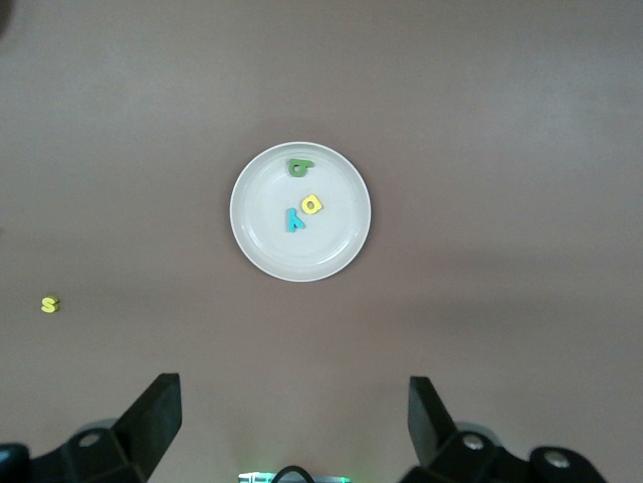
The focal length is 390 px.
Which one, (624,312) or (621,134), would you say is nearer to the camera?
(621,134)

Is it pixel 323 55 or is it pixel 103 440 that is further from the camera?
pixel 323 55

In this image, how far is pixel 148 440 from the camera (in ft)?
0.397

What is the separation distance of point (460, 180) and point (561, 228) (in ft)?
0.563

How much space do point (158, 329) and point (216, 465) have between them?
0.267 metres

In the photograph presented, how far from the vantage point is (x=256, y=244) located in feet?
1.885

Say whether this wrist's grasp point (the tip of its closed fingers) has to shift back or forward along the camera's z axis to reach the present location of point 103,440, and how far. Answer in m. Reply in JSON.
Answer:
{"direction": "back", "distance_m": 0.057}

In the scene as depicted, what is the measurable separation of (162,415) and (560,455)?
12.0 cm

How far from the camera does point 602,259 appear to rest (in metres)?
0.586

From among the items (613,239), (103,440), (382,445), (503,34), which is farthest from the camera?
(382,445)

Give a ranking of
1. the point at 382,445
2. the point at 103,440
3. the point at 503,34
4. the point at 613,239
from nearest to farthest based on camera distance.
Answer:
the point at 103,440 < the point at 503,34 < the point at 613,239 < the point at 382,445

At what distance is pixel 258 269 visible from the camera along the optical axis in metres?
0.592

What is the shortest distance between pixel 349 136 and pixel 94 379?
56.5 cm

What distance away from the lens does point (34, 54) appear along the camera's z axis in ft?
1.723

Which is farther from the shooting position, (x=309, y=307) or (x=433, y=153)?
(x=309, y=307)

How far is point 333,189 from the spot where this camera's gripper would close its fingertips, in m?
0.421

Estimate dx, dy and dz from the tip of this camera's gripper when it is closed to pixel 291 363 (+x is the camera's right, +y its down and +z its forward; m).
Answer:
(-0.041, 0.135, 0.463)

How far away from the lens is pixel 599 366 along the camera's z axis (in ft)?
2.048

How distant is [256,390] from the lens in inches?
25.12

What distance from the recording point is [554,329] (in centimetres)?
61.0

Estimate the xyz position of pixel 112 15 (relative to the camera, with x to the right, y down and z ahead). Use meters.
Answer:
(-0.283, -0.304, 0.514)

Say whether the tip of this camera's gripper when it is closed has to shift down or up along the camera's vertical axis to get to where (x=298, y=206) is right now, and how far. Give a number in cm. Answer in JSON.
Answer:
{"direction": "up", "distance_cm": 11.2}

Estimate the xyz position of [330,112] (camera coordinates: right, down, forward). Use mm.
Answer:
(8, -182, 541)

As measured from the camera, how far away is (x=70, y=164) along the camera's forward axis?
558 mm

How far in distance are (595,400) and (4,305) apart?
0.966 m

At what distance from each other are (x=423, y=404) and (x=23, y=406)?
777 mm

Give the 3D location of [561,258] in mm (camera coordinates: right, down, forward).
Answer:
(360, 23, 585)
